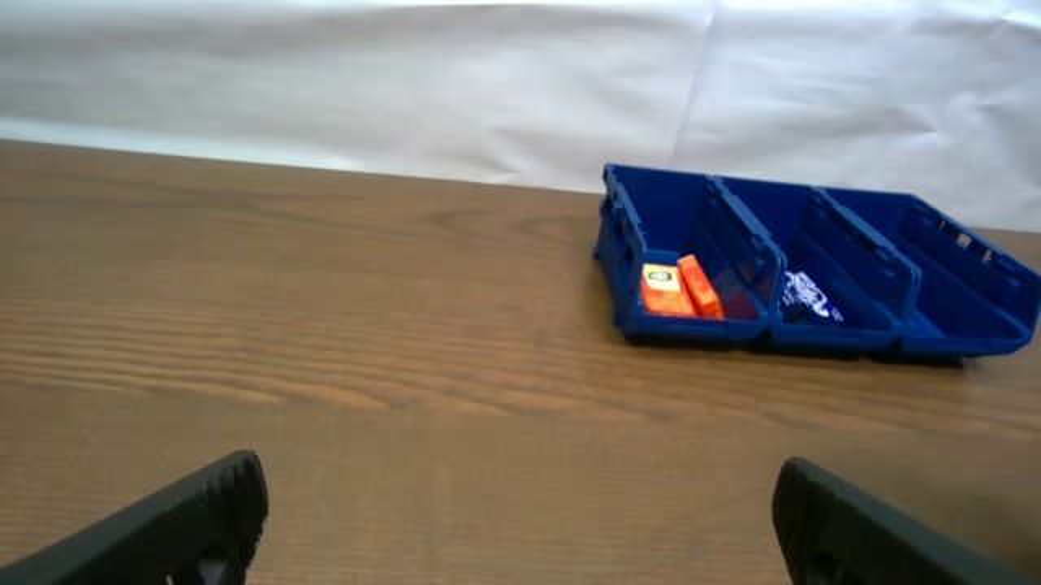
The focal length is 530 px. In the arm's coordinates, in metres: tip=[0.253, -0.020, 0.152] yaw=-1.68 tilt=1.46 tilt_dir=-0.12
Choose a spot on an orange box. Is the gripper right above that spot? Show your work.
Orange box: pixel (700, 285)
Spot straight below the gripper: below the image
Gap right in the image ≈ 0.158 m
Gap up in the image ≈ 0.298 m
Image right, in the arm's axes = (cos(yaw), sin(yaw)) = (cos(-1.68), sin(-1.68)) = (-0.109, -0.994)
Image up, in the arm's axes = (-sin(yaw), cos(yaw)) = (0.994, -0.109)
Move = gap right × image right + gap up × image up = 0.158 × (-0.109, -0.994) + 0.298 × (0.994, -0.109) = (0.279, -0.190) m
Target = tip + move = (0.253, -0.020) + (0.279, -0.190) = (0.532, -0.210) m
Distance to move = √(0.279² + (-0.190)²) = 0.338 m
Lined up (within 0.02 m)? 0.338 ≥ 0.02, so no
